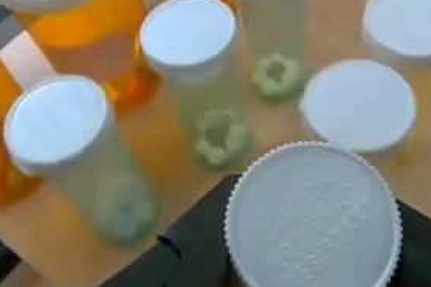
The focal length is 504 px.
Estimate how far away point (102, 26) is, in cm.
15.9
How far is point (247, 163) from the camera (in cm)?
18.1
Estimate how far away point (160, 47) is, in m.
0.13
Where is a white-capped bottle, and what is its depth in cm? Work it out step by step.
Location: (312, 231)
Edge pixels: (224, 232), (403, 238)
Size in pixels = √((403 - 224)² + (238 - 232)²) = 179 px
Real size ≈ 2.7 cm
Depth = focal length × real size / size in pixels = 504 × 2.7 / 179 = 7.6 cm
